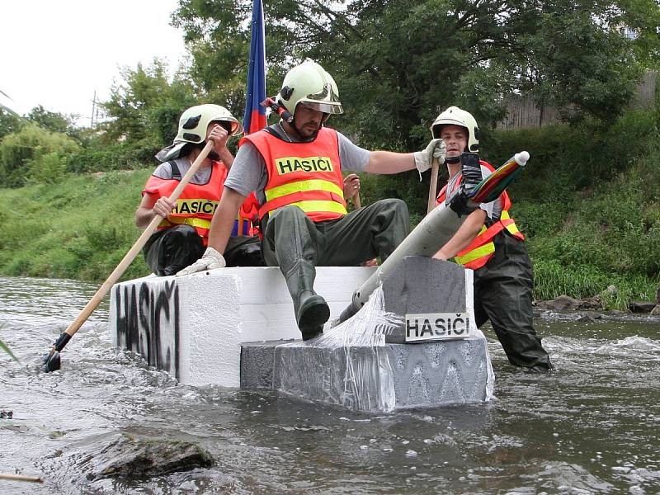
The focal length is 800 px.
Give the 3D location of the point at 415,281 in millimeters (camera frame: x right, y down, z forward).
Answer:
(469, 188, 4371)

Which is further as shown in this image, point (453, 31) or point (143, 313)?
point (453, 31)

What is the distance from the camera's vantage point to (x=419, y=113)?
795 inches

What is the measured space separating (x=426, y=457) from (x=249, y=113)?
18.7 feet

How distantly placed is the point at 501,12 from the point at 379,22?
328cm

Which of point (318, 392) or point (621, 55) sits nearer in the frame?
point (318, 392)

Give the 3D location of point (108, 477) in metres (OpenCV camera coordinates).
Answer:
(-0.88, 0.92, 3.18)

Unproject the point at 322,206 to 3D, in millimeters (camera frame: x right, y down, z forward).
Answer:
(-54, -280, 5457)

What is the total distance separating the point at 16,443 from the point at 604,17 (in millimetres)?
18922

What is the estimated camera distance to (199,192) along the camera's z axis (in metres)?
6.96

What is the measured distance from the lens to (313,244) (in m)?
5.05

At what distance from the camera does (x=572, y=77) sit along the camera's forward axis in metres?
18.8

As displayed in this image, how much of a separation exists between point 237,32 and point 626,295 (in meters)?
14.5

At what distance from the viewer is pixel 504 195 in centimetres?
592

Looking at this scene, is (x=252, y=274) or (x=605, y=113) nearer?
(x=252, y=274)

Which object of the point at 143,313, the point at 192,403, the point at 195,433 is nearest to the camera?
the point at 195,433

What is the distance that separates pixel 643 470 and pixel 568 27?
17.0 meters

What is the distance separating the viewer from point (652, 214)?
673 inches

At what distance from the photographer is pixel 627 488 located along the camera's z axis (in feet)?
9.79

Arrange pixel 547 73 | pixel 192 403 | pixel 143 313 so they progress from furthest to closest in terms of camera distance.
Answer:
pixel 547 73 > pixel 143 313 > pixel 192 403

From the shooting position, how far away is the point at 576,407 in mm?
4582

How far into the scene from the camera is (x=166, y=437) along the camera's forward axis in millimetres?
3881

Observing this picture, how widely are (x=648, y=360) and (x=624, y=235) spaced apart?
10881 millimetres
